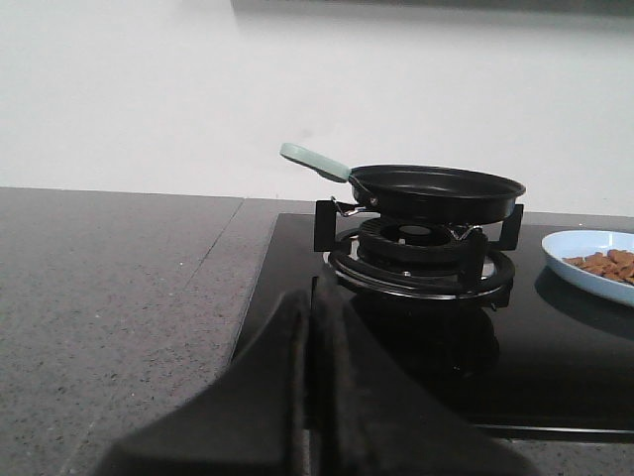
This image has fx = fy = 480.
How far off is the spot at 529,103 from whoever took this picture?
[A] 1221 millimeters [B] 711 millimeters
B
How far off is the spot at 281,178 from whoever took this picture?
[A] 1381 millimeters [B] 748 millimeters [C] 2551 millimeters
B
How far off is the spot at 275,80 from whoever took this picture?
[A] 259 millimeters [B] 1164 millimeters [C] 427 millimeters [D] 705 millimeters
D
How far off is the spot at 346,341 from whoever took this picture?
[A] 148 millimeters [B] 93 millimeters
B
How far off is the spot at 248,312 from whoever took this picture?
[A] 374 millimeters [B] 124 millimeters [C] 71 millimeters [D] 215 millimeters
A
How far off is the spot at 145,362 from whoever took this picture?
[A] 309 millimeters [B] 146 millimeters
A
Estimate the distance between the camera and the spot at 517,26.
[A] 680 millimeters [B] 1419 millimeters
A
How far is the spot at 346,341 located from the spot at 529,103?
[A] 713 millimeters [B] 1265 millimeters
A
